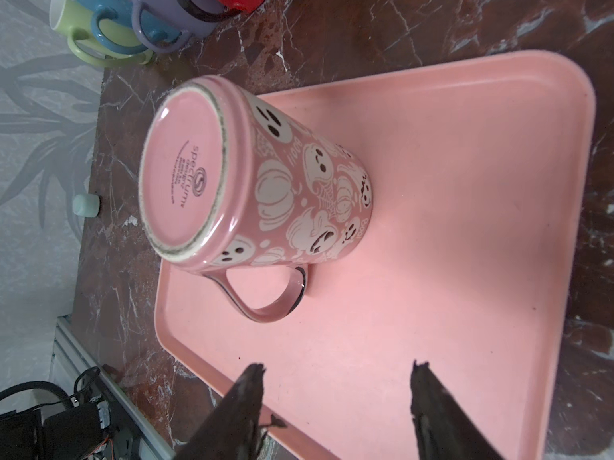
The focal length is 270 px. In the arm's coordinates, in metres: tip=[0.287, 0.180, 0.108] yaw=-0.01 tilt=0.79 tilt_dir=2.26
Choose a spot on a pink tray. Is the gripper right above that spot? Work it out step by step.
Pink tray: at (469, 136)
Where the gripper would land: (416, 322)
Offset right in the picture ≈ 0.036 m
Offset up in the picture ≈ 0.108 m
Picture right, in the arm's axes = (cos(yaw), sin(yaw)) = (cos(-0.01), sin(-0.01)) = (1.000, -0.010)
Picture up, in the arm's axes = (-sin(yaw), cos(yaw)) = (0.010, 1.000)
Move = offset right · picture right + offset up · picture up = 0.036 · (1.000, -0.010) + 0.108 · (0.010, 1.000) = (0.037, 0.108) m
Target = tip + move = (0.287, 0.180) + (0.037, 0.108) = (0.324, 0.288) m
Distance to move = √(0.037² + 0.108²) = 0.114 m
Lined up (within 0.02 m)? 0.114 ≥ 0.02, so no
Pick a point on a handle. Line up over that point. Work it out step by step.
Handle: at (280, 307)
Where the gripper would land: (416, 322)
Offset right in the picture ≈ -0.096 m
Offset up in the picture ≈ 0.002 m
Picture right, in the arm's axes = (cos(yaw), sin(yaw)) = (cos(-0.01), sin(-0.01)) = (1.000, -0.010)
Picture up, in the arm's axes = (-sin(yaw), cos(yaw)) = (0.010, 1.000)
Move = offset right · picture right + offset up · picture up = -0.096 · (1.000, -0.010) + 0.002 · (0.010, 1.000) = (-0.096, 0.003) m
Target = tip + move = (0.287, 0.180) + (-0.096, 0.003) = (0.191, 0.183) m
Distance to move = √((-0.096)² + 0.003²) = 0.096 m
Lined up before moving (within 0.02 m)? 0.096 ≥ 0.02, so no
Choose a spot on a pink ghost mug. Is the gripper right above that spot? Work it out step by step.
Pink ghost mug: at (254, 195)
Where the gripper would land: (416, 322)
Offset right in the picture ≈ -0.032 m
Offset up in the picture ≈ 0.062 m
Picture right, in the arm's axes = (cos(yaw), sin(yaw)) = (cos(-0.01), sin(-0.01)) = (1.000, -0.010)
Picture up, in the arm's axes = (-sin(yaw), cos(yaw)) = (0.010, 1.000)
Move = offset right · picture right + offset up · picture up = -0.032 · (1.000, -0.010) + 0.062 · (0.010, 1.000) = (-0.031, 0.062) m
Target = tip + move = (0.287, 0.180) + (-0.031, 0.062) = (0.256, 0.242) m
Distance to move = √((-0.031)² + 0.062²) = 0.069 m
Lined up (within 0.02 m)? 0.069 ≥ 0.02, so no
